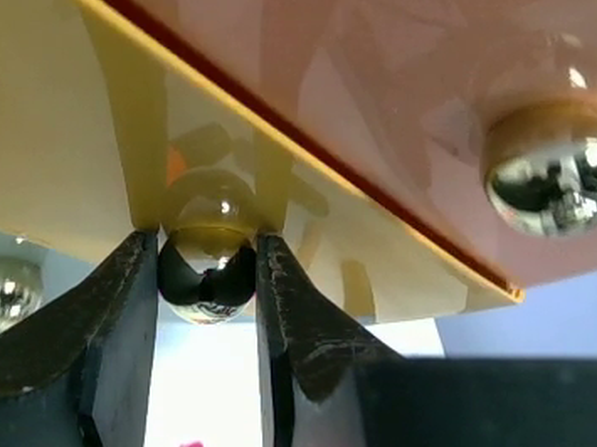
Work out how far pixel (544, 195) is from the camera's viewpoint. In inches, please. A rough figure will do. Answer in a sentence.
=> Pixel (544, 195) lies at roughly 4 in from the camera.
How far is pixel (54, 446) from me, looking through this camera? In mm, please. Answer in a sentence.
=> Pixel (54, 446) has a depth from the camera of 75 mm.
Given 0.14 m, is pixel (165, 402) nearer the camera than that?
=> no
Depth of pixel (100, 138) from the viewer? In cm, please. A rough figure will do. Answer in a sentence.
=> Seen from the camera, pixel (100, 138) lies at a depth of 12 cm.
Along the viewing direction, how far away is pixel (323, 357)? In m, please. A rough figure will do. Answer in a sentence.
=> From where the picture was taken, pixel (323, 357) is about 0.08 m away.
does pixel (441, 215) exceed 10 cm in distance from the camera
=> yes
